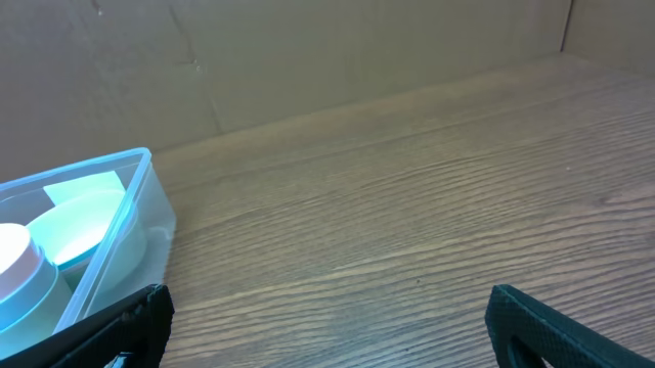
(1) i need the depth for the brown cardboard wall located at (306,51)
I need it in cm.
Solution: approximately 55.9 cm
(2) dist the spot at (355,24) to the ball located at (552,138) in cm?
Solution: I don't see the ball anywhere in the frame.
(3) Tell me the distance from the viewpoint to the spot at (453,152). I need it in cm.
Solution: approximately 42.9 cm
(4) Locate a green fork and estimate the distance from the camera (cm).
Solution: I can't tell, because I don't see any green fork.
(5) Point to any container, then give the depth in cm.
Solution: (138,225), 31.2 cm
